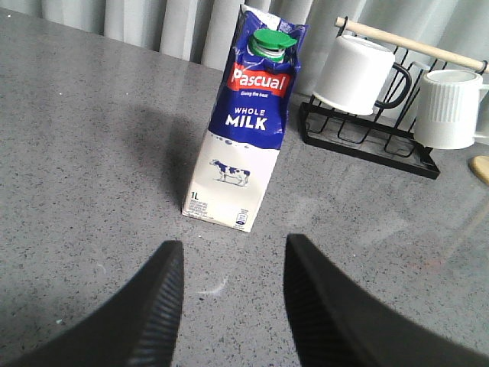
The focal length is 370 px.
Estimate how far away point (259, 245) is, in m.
0.38
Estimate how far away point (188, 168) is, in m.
0.45
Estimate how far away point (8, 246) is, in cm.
30.1
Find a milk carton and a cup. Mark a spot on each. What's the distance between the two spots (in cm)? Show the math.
Milk carton: at (243, 137), depth ≈ 31.8 cm
Cup: at (445, 125), depth ≈ 53.1 cm
Offset across the image ≈ 28.5 cm
Depth offset = 53.1 - 31.8 = 21.3 cm
Total distance = √(offset across the image² + depth offset²) = √(28.5² + 21.3²) = 35.6 cm
